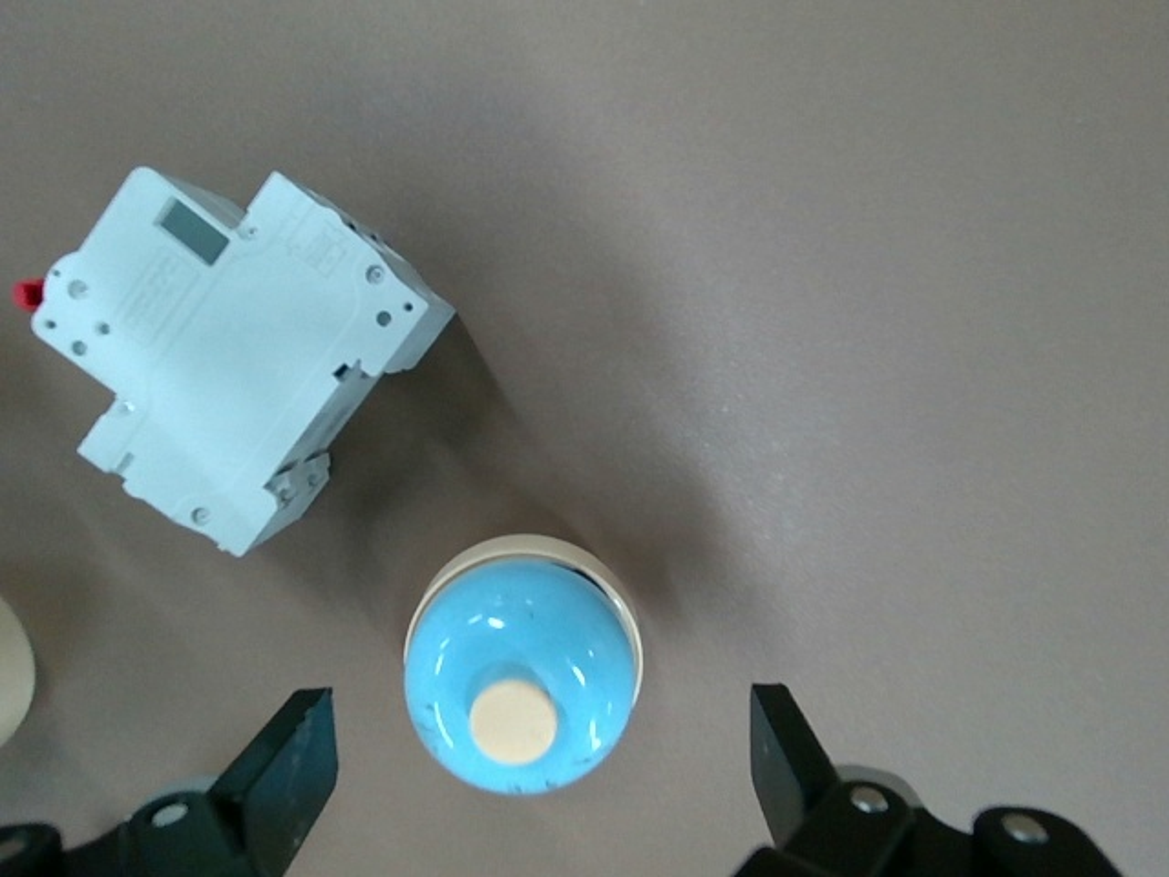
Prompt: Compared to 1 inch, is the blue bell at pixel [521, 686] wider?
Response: yep

